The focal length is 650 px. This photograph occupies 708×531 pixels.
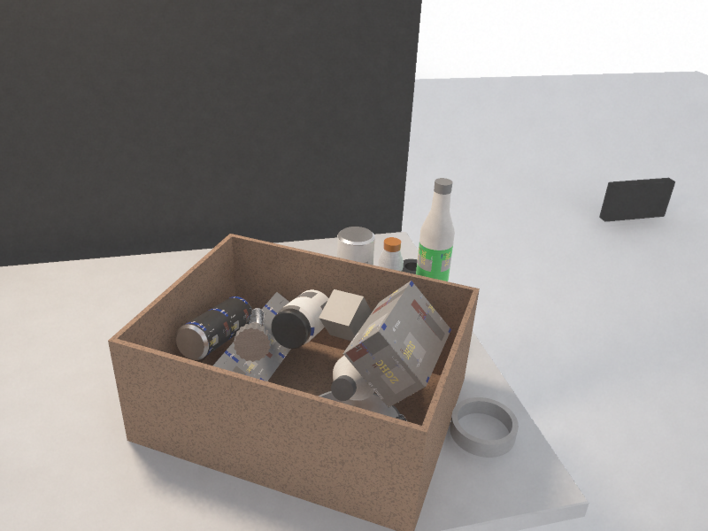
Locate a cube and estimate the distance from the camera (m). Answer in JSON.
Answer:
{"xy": [344, 314], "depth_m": 0.919}

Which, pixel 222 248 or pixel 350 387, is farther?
pixel 222 248

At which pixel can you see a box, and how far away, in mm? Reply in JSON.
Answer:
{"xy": [399, 344], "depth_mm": 810}

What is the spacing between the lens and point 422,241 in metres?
1.14

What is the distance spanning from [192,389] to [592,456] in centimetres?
155.6

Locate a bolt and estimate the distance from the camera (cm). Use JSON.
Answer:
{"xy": [253, 338], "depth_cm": 84.9}

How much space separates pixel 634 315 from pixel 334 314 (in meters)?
2.06

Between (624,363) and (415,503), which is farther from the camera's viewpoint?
(624,363)

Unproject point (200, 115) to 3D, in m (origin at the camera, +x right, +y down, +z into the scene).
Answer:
(-0.294, -0.287, 1.245)

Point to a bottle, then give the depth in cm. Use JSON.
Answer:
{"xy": [437, 234], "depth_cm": 111.5}

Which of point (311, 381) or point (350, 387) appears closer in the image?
point (350, 387)

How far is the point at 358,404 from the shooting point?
0.92 meters

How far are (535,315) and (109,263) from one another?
5.905ft

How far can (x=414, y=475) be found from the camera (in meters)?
0.72

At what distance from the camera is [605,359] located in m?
2.37

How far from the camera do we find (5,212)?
1247 mm

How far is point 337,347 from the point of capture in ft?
3.48

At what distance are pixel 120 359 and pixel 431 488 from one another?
422 millimetres

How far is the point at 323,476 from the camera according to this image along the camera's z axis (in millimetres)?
774

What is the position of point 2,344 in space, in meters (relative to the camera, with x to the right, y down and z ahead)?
(-0.563, 0.127, 1.041)

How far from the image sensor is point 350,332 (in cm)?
92.4
